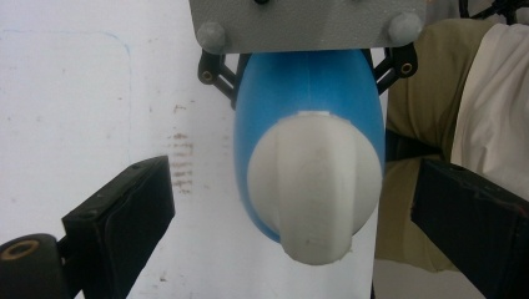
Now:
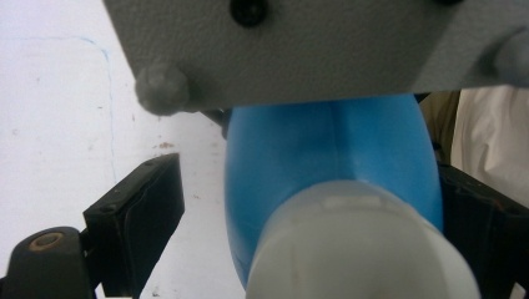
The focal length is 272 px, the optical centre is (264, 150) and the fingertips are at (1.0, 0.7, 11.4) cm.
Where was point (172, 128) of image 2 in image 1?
[187, 121]
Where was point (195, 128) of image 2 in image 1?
[208, 121]
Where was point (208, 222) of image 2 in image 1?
[216, 212]
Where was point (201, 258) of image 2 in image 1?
[207, 246]
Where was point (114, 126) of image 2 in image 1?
[132, 116]
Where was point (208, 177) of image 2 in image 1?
[219, 168]
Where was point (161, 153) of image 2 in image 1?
[175, 144]
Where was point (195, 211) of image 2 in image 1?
[204, 200]
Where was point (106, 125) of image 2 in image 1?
[125, 115]
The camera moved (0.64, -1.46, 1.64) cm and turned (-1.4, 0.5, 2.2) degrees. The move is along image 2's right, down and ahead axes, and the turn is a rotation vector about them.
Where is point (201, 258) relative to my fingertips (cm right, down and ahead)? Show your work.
Same point in image 1: (207, 246)
Lens distortion: small
Without the rotation = (207, 246) rotated by (1.4, -0.5, -2.2) degrees = (209, 241)
Shift in y = 241 - 258 = -17 px
Pixels from centre = 241 - 150 = 91 px
Depth = (focal length * move down - pixels from centre * move ahead) / shift = (272 * (-1.46) - 91 * 1.64) / (-17) = (-397.12 - 149.24) / (-17) = -546.36 / (-17) = 32.1 cm
Right of the camera ≈ -7.5 cm
Down from the camera ≈ 12.9 cm
Offset = (right, down, depth) - fingertips = (-7.5, 12.9, 32.1) - (1.0, 0.7, 11.4) = (-8.5, 12.2, 20.7) cm
Between the fingers? no
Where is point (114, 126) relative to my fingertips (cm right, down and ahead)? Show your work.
Same point in image 1: (132, 116)
Lens distortion: small
Without the rotation = (132, 116) rotated by (1.4, -0.5, -2.2) degrees = (127, 114)
Shift in x = 127 - 114 = 13 px
Pixels from centre = 127 - 264 = -137 px
Depth = (focal length * move right - pixels from centre * move ahead) / shift = (272 * 0.64 - (-137) * 1.64) / 13 = (174.08 - (-224.68)) / 13 = 398.76 / 13 = 30.7 cm
Right of the camera ≈ -17.1 cm
Down from the camera ≈ -2.7 cm
Offset = (right, down, depth) - fingertips = (-17.1, -2.7, 30.7) - (1.0, 0.7, 11.4) = (-18.1, -3.4, 19.3) cm
Between the fingers? no
